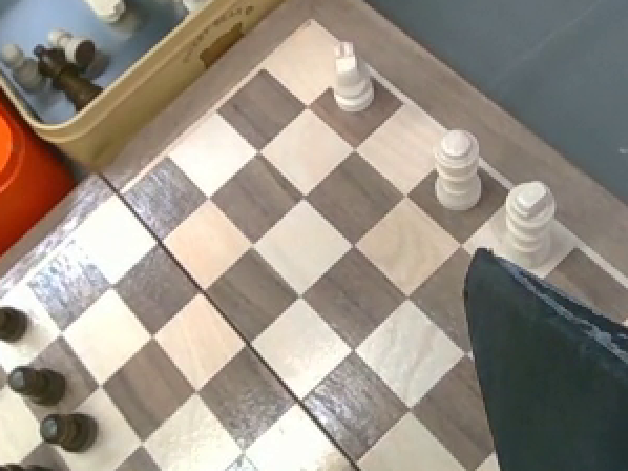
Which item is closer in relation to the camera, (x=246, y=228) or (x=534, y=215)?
(x=534, y=215)

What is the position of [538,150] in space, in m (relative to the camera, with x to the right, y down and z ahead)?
(0.090, -0.035, 0.341)

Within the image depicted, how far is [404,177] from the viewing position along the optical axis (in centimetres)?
34.7

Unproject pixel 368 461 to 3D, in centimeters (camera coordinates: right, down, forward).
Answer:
(1.9, 8.3, 31.5)

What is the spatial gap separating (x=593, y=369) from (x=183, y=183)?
0.280m

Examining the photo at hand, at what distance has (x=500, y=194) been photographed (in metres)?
0.338

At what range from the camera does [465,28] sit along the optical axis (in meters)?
0.392

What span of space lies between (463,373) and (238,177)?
125mm

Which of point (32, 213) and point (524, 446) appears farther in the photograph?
point (32, 213)

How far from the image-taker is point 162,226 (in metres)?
0.360

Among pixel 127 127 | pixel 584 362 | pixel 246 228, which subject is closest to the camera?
pixel 584 362

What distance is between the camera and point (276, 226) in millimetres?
351

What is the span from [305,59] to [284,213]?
0.075m

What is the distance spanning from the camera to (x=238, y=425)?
328mm

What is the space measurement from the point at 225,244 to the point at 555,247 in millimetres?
133

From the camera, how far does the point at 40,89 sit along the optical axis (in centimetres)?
42.0

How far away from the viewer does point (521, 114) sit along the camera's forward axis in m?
0.373
